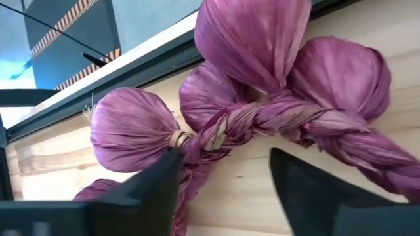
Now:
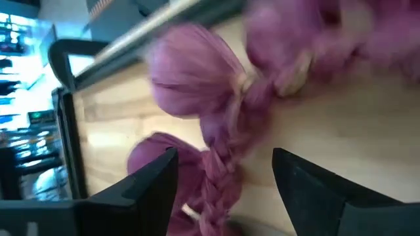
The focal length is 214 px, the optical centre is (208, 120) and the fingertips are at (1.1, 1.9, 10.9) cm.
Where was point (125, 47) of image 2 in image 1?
[62, 101]
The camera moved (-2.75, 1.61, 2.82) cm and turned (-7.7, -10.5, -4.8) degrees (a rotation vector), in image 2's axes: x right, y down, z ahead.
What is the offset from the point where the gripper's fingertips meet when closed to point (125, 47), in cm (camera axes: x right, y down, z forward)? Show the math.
Same point in image 1: (62, 101)
Lens distortion: small
With the camera's turn undone = (62, 101) rotated by (7.7, 10.5, 4.8) degrees = (114, 65)
Parallax in y = 65 − 47 = 18 px
Pixels from centre = 65 − 120 = -55 px
Depth = (focal length × move down − pixels from centre × move ahead) ÷ parallax = (214 × 1.61 − (-55) × 2.82) ÷ 18 = (344.54 − (-155.1)) ÷ 18 = 499.64 ÷ 18 = 27.8 cm
Right of the camera ≈ -10.9 cm
Down from the camera ≈ -9.6 cm
Offset = (right, down, depth) − fingertips = (-10.9, -9.6, 27.8) − (1.1, 1.9, 10.9) = (-12.0, -11.5, 16.9) cm
Between the fingers? no
